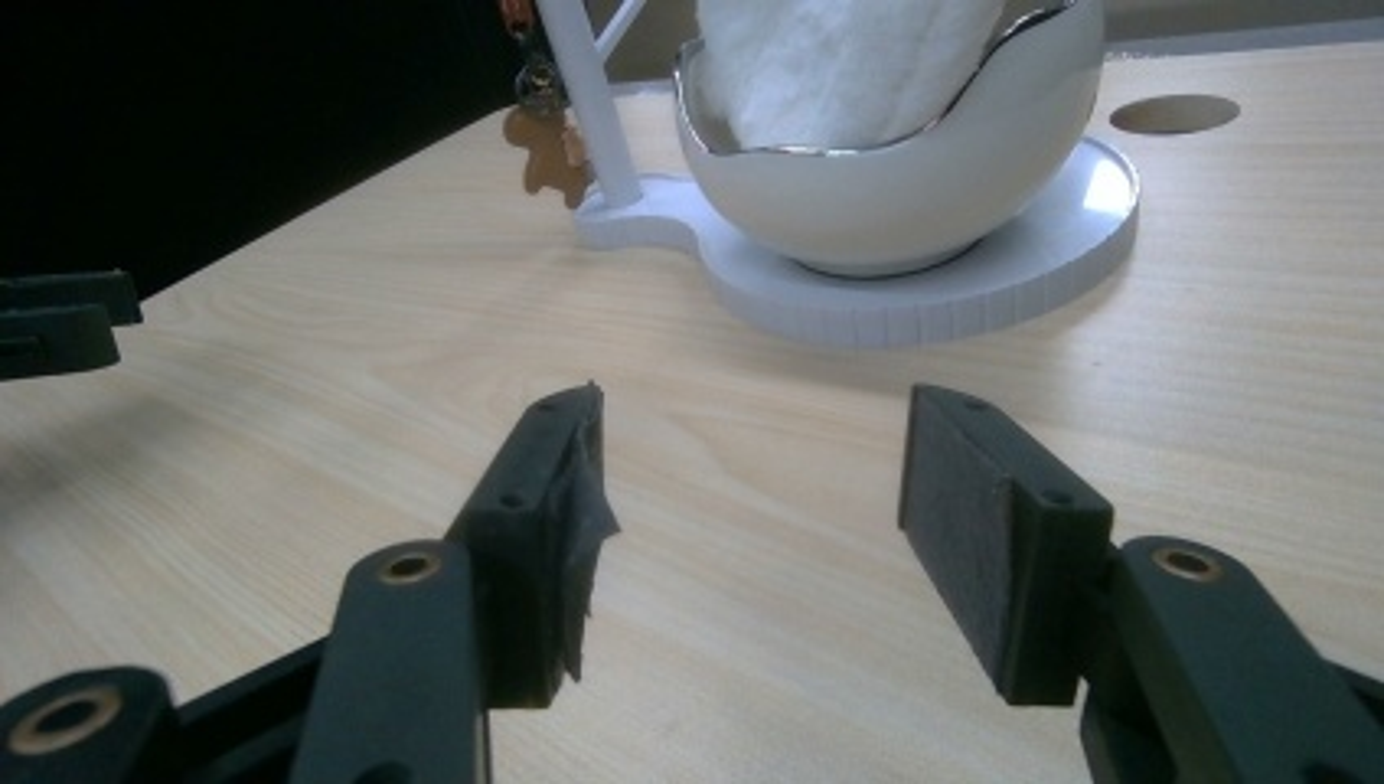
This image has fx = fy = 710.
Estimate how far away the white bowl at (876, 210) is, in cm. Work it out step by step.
Real size ≈ 11.9 cm
Edge pixels: (690, 168), (1083, 127)
Size in the image = √((1083 - 690)² + (168 - 127)²) = 395 px
Distance = focal length · real size / size in the image = 710 · 11.9 / 395 = 21.4 cm
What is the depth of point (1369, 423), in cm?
16.3
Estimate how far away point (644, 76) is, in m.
2.122
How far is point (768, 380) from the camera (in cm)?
23.8
